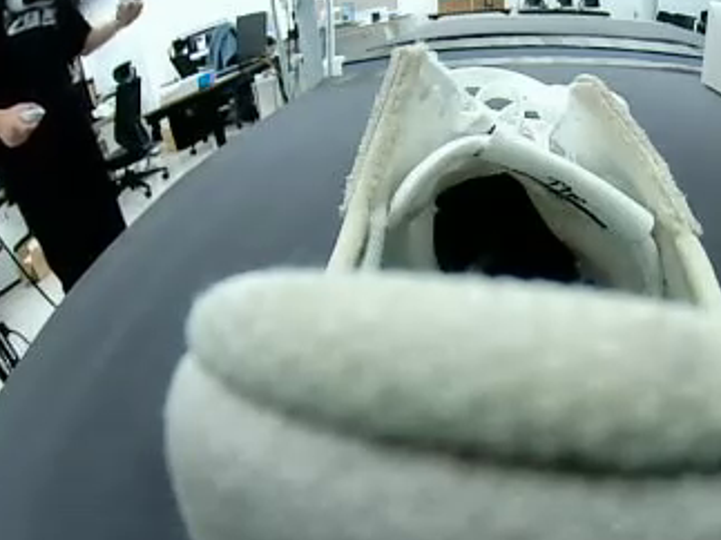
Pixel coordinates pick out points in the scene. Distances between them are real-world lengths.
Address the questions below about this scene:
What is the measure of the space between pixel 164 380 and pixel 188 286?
0.09m

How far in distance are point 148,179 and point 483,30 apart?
3.53m

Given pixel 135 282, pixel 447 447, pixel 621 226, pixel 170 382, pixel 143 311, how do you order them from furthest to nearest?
pixel 135 282 > pixel 143 311 > pixel 170 382 > pixel 621 226 > pixel 447 447

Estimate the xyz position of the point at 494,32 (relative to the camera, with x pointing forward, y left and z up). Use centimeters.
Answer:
(129.2, -34.6, 75.2)

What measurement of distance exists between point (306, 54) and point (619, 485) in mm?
2225

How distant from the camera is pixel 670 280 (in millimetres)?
70

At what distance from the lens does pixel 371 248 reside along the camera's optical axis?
0.293ft

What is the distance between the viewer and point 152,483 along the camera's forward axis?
16.9cm

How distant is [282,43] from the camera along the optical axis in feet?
6.36

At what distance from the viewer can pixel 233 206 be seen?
394mm

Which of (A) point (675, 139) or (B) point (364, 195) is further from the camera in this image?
(A) point (675, 139)

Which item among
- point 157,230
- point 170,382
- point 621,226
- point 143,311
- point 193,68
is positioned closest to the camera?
point 621,226

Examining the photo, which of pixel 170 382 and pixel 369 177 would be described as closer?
pixel 369 177

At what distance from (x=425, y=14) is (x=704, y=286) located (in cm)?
456.3

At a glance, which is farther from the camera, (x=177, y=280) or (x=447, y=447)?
(x=177, y=280)

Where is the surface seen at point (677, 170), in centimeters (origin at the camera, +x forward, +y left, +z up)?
(28.8, -22.7, 8.5)

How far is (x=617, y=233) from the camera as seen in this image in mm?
78

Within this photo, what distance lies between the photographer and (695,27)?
247.6 cm

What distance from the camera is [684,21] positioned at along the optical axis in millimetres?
2593

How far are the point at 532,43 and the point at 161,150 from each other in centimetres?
441.6

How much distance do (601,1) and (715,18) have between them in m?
3.37

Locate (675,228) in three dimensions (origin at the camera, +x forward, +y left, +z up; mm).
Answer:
(70, -54, 9)

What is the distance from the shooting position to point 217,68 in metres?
3.29
